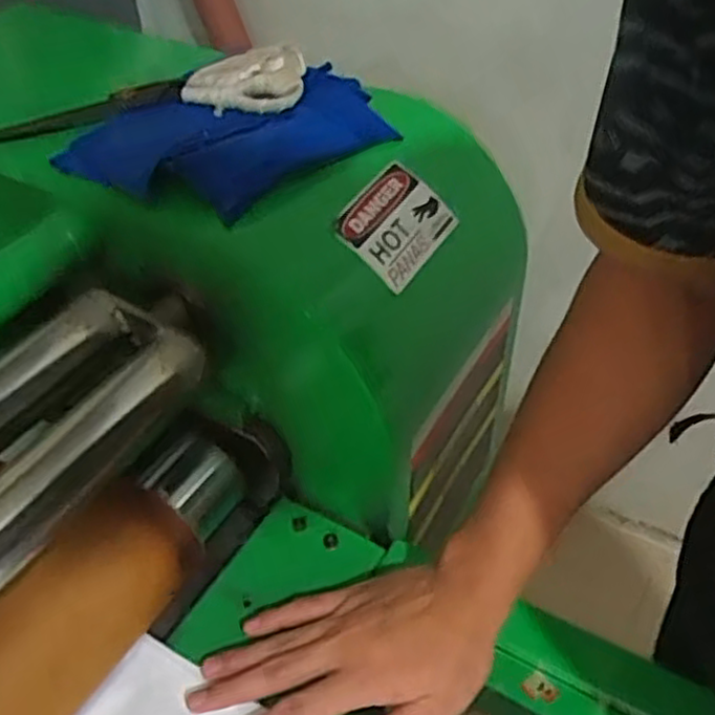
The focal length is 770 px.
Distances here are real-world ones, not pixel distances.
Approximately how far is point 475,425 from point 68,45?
0.568m

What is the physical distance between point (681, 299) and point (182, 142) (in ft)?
1.160

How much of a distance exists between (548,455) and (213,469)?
10.02 inches

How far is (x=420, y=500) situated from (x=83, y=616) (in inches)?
11.23

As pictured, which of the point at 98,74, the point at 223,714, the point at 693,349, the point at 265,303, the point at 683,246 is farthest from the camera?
the point at 98,74

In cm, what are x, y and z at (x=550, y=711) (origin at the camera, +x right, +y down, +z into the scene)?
(13.3, 24.3, 52.7)

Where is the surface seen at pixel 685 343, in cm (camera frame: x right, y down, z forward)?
(19.4, -0.8, 45.3)

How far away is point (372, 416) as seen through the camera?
2.143 ft

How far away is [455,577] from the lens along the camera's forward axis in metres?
0.496

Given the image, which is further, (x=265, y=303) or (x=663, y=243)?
(x=265, y=303)

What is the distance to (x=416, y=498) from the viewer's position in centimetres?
66.1

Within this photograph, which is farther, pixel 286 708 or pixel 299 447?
pixel 299 447

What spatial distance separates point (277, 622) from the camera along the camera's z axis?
1.754ft

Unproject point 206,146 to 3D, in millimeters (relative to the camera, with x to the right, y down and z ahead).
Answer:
(-109, -152, 552)

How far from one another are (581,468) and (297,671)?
0.224m

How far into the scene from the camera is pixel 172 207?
524mm

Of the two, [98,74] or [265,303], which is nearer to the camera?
[265,303]

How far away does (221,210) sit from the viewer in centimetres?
53.1

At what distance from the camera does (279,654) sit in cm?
50.7

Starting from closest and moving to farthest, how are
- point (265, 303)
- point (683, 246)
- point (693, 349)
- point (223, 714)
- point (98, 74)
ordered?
point (683, 246), point (693, 349), point (223, 714), point (265, 303), point (98, 74)

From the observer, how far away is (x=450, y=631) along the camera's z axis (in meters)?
0.486

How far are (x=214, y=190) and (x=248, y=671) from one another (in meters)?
0.325

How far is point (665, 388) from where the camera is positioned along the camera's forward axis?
1.527ft
